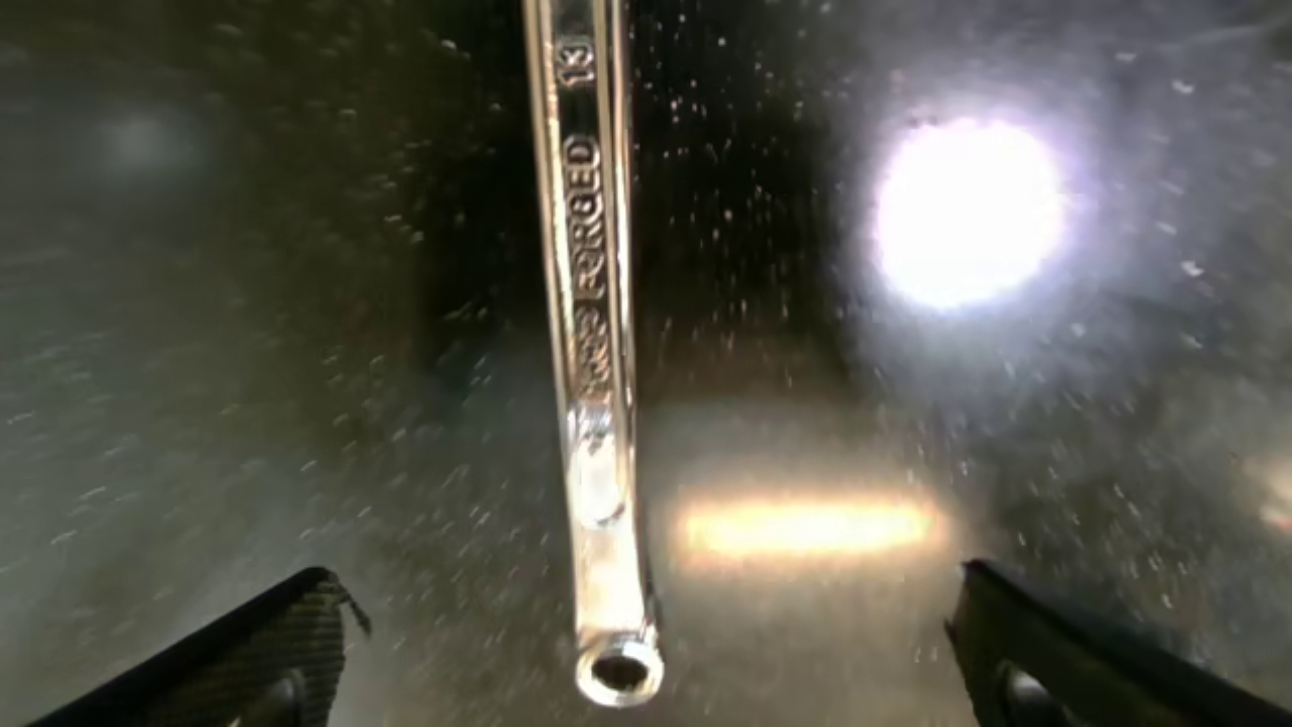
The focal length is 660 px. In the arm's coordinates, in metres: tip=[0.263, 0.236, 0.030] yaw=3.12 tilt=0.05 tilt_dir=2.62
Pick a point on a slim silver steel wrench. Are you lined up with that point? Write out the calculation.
Slim silver steel wrench: at (592, 364)
Spot straight below the gripper: (635, 503)
Error right in the image ~ -0.007 m
Error up in the image ~ 0.028 m
Image right, in the arm's axes = (cos(yaw), sin(yaw)) = (cos(3.12), sin(3.12)) = (-1.000, 0.022)
Image up, in the arm's axes = (-sin(yaw), cos(yaw)) = (-0.022, -1.000)
Move = error right * image right + error up * image up = -0.007 * (-1.000, 0.022) + 0.028 * (-0.022, -1.000) = (0.006, -0.028) m
Target = tip + move = (0.263, 0.236) + (0.006, -0.028) = (0.269, 0.208) m
Length of the move = sqrt(0.006**2 + (-0.028)**2) = 0.029 m
Lined up (within 0.02 m)? 0.029 >= 0.02, so no
